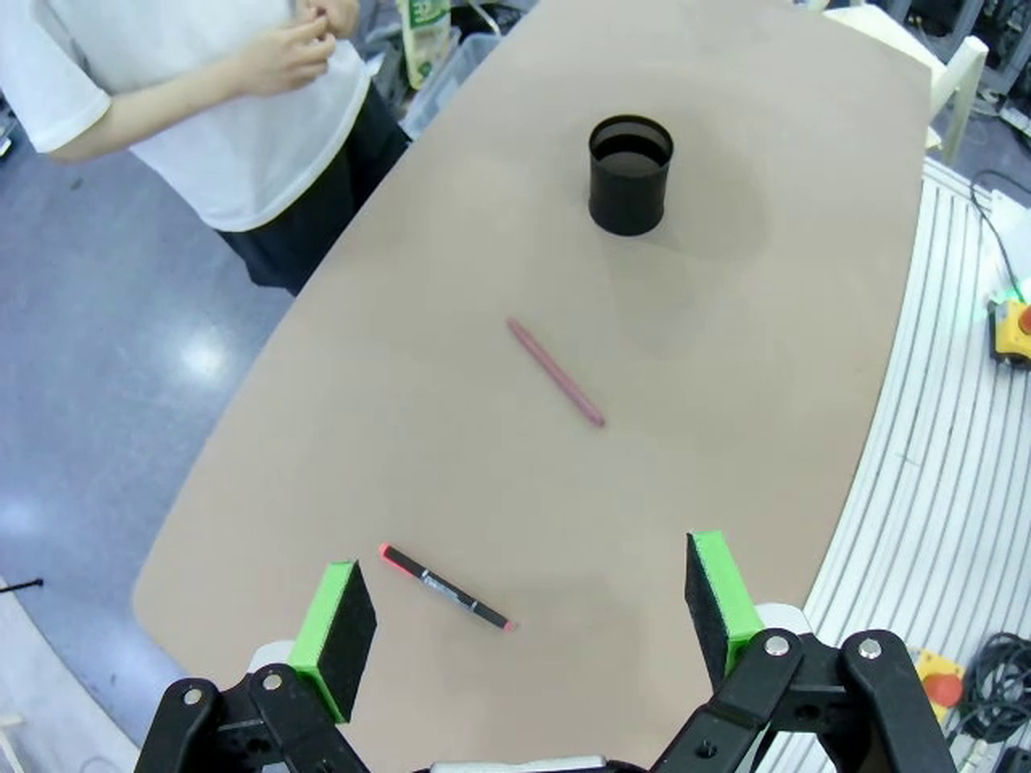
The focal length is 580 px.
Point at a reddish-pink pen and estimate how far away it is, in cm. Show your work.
Location: (556, 371)
Endpoints: (509, 320), (602, 425)
Apparent span = √((602 - 509)² + (425 - 320)²) = 140 px
Physical span ≈ 14.1 cm
Depth = focal length · physical span / apparent span = 580 · 14.1 / 140 = 58.4 cm
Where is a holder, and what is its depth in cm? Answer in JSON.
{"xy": [629, 171], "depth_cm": 56.2}
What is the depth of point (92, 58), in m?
0.452
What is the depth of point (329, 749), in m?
0.088
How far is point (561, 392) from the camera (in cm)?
55.5
